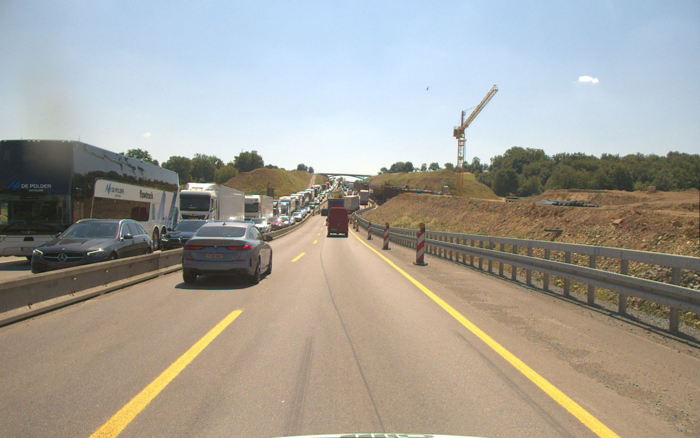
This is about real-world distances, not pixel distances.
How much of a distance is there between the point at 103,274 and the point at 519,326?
26.4 feet

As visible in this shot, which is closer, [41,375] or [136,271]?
[41,375]

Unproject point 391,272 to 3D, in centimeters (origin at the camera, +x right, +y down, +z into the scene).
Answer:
(112, 171, 1838)

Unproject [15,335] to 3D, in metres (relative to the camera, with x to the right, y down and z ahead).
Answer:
(-4.47, 1.50, 7.75)

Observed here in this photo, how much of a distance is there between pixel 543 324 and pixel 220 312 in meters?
5.31

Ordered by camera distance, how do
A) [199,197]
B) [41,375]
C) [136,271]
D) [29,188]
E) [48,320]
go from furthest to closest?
[199,197] > [29,188] > [136,271] > [48,320] > [41,375]

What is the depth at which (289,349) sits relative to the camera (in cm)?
702

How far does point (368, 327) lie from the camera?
8653 millimetres

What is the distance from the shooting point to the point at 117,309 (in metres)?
10.0

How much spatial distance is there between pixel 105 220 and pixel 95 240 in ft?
6.90

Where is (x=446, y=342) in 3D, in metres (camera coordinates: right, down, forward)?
(1.19, 1.58, 7.69)

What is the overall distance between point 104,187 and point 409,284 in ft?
42.1

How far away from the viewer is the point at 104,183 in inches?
851

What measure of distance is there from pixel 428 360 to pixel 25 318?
6.07 m

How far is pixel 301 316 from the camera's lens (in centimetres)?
952

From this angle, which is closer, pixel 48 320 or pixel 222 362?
pixel 222 362

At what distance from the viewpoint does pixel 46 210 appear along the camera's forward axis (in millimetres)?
20299

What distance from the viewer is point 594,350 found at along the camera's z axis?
7.29 meters

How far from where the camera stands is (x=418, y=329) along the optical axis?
8471 mm

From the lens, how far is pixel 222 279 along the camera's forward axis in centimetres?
1273

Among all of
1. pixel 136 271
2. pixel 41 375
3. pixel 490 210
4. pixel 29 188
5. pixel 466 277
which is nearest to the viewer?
pixel 41 375

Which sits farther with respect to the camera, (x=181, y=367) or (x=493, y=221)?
(x=493, y=221)

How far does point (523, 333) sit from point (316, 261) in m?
15.7
